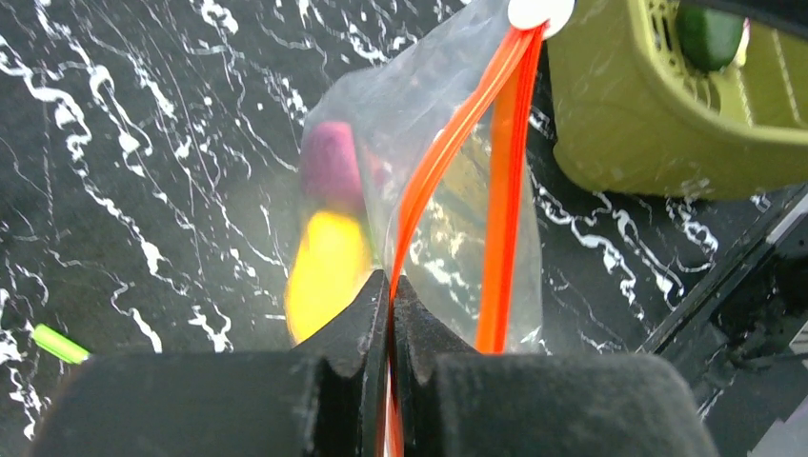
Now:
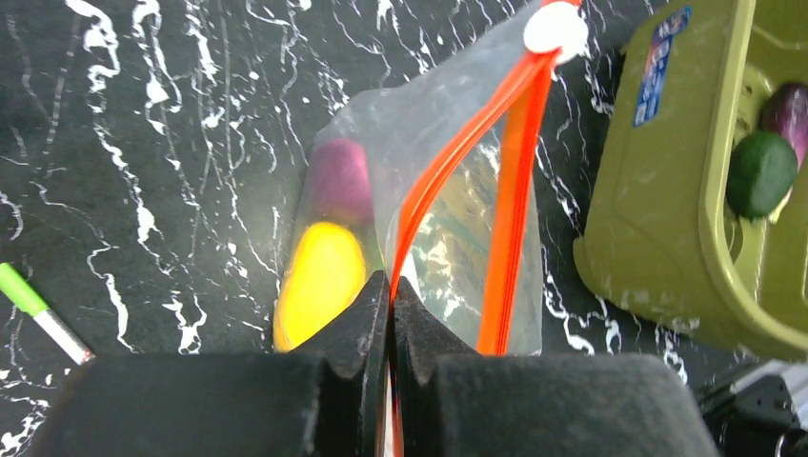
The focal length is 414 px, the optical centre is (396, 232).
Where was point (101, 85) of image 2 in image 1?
[80, 152]
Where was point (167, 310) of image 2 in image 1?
[194, 326]
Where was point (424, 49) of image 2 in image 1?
[352, 29]
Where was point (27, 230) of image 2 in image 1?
[53, 293]
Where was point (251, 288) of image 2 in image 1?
[263, 283]
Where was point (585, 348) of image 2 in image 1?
[601, 245]
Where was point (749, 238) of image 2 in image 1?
[726, 90]
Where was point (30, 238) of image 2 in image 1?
[57, 299]
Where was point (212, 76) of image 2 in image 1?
[172, 113]
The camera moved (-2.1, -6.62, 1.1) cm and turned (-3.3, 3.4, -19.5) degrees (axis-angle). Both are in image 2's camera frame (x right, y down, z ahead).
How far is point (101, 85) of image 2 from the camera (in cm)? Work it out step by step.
Match in image 1: (80, 152)
Lens distortion: small
Corrected for the turn = (80, 152) rotated by (3.3, -3.4, 19.5) degrees = (86, 10)
Disparity in y = 10 − 85 = -75 px
Pixels from centre = 10 − 232 = -222 px
Depth = (focal length × move down − pixels from centre × move ahead) ÷ disparity = (414 × (-6.62) − (-222) × 1.1) ÷ (-75) = (-2740.68 − (-244.2)) ÷ (-75) = -2496.48 ÷ (-75) = 33.3 cm
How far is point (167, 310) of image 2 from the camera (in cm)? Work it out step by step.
Match in image 1: (194, 326)
Lens distortion: small
Corrected for the turn = (194, 326) rotated by (3.3, -3.4, 19.5) degrees = (148, 226)
Disparity in y = 226 − 310 = -84 px
Pixels from centre = 226 − 232 = -6 px
Depth = (focal length × move down − pixels from centre × move ahead) ÷ disparity = (414 × (-6.62) − (-6) × 1.1) ÷ (-84) = (-2740.68 − (-6.6)) ÷ (-84) = -2734.08 ÷ (-84) = 32.5 cm
